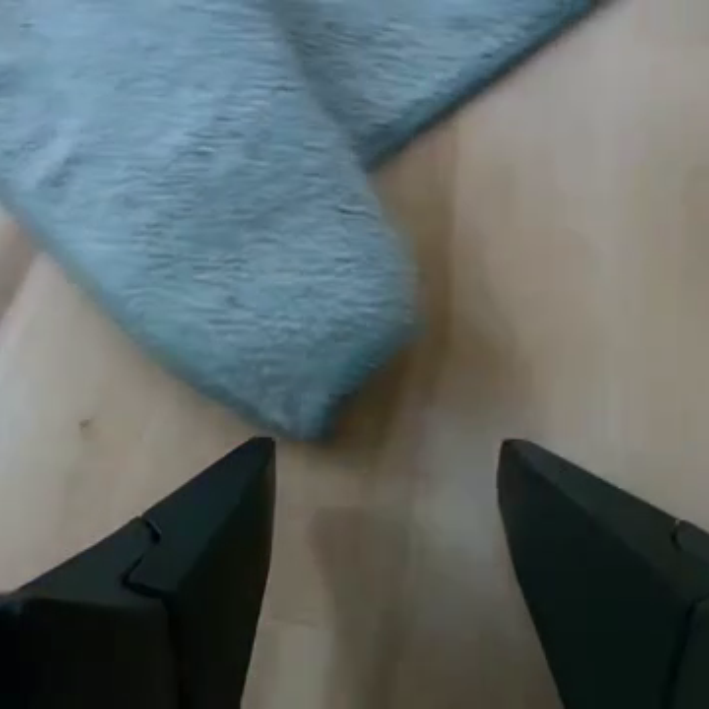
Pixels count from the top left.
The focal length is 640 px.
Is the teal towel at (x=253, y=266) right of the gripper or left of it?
Left
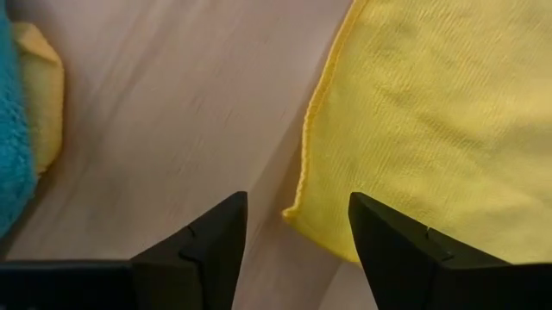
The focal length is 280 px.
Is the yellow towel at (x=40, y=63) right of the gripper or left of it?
Left
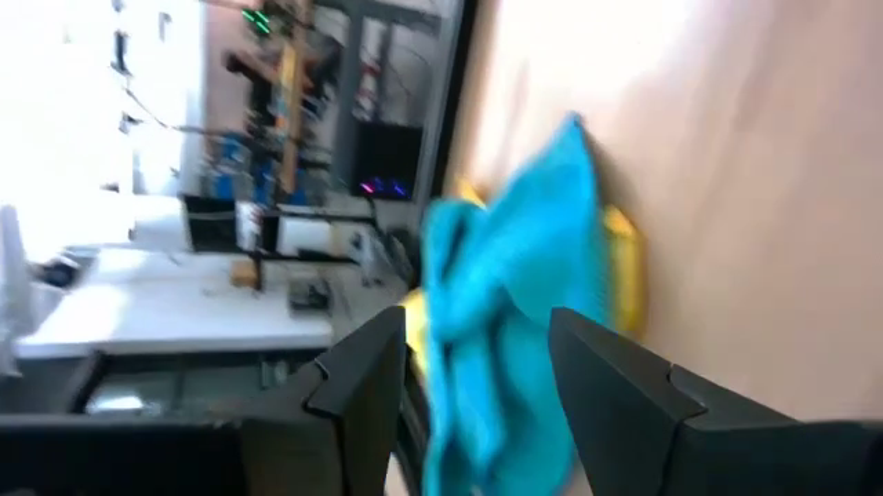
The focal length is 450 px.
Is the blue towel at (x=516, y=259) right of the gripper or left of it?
Right
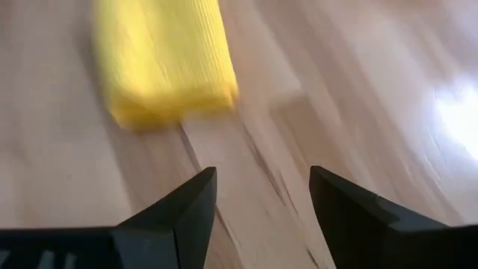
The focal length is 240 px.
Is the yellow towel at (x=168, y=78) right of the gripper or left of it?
Left
